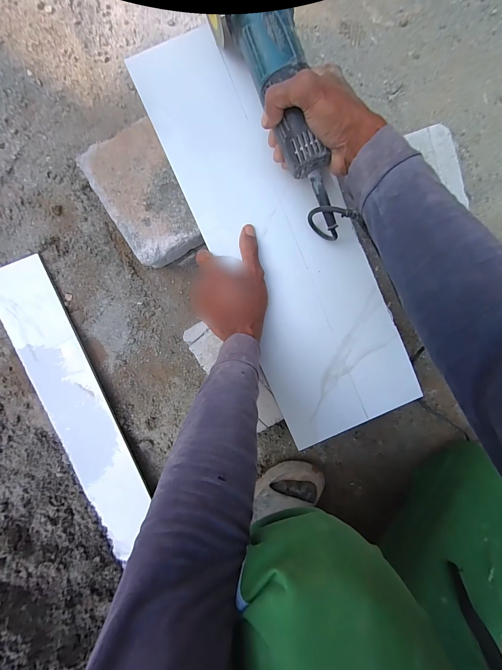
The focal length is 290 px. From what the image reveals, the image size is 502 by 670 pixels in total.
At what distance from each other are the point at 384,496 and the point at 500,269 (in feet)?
1.682

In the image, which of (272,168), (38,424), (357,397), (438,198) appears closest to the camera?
(438,198)

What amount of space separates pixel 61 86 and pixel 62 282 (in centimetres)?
30.9

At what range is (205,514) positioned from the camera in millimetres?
225

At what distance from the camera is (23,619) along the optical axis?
0.424 meters

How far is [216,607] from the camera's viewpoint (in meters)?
0.190

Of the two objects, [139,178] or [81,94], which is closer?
[139,178]

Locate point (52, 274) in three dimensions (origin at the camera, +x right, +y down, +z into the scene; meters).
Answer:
(-0.330, -0.101, 0.488)

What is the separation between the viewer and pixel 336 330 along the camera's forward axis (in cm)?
45.0

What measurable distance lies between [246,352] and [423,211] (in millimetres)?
228

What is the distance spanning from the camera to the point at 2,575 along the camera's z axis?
0.447m

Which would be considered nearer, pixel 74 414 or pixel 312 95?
pixel 312 95

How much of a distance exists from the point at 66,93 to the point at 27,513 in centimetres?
68.9

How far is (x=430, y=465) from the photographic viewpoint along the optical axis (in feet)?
1.857

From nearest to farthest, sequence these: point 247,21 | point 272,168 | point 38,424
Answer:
point 247,21 → point 272,168 → point 38,424

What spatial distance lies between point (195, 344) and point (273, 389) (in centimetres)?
13.9

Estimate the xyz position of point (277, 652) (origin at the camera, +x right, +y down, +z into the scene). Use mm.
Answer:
(15, 181, 167)

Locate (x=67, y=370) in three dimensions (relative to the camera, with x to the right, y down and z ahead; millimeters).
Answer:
(-312, 61, 498)

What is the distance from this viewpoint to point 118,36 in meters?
0.467

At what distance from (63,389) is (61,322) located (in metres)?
0.113

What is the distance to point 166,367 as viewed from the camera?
1.702 feet

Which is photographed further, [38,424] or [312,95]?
[38,424]

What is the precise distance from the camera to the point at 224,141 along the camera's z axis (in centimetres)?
40.8
